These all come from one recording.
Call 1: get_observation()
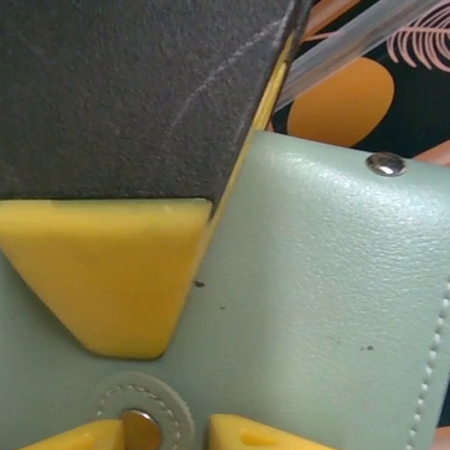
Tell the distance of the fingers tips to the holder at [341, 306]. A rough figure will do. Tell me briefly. I'd put it at 4 cm.
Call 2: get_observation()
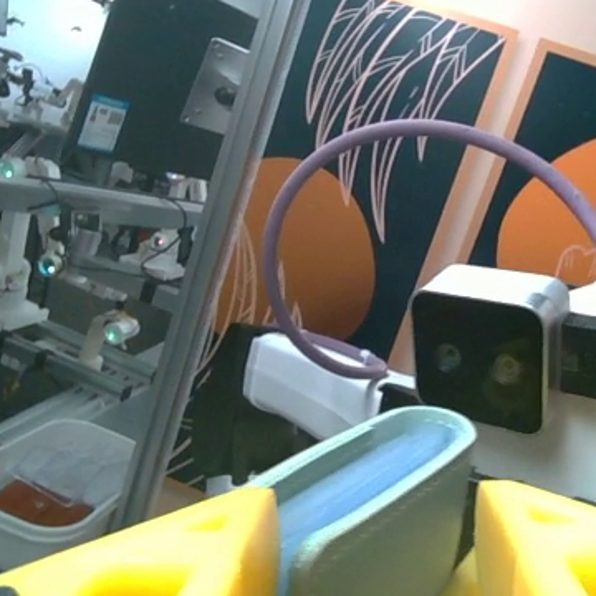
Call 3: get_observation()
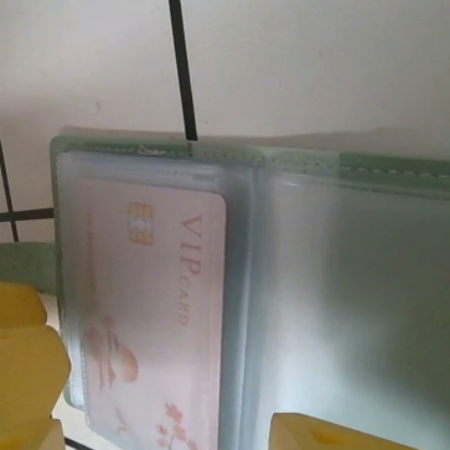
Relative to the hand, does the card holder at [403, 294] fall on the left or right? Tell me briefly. Right, as far as I can tell.
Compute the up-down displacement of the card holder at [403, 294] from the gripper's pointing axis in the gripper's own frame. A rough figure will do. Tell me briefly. Go 2 cm up.
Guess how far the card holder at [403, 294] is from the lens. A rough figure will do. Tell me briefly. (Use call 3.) It's roughly 10 cm from the lens.
